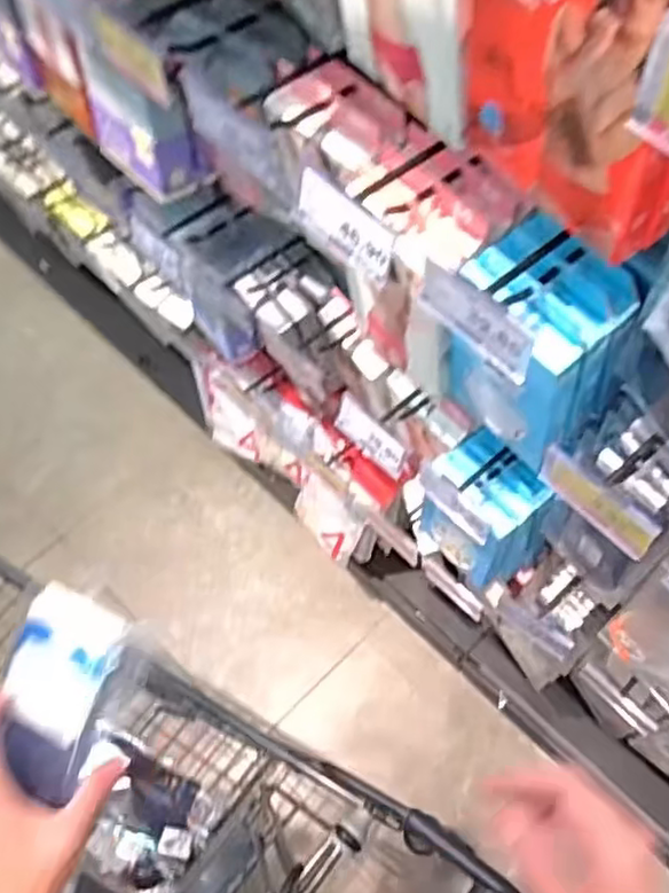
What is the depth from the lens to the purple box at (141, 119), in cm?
81.1
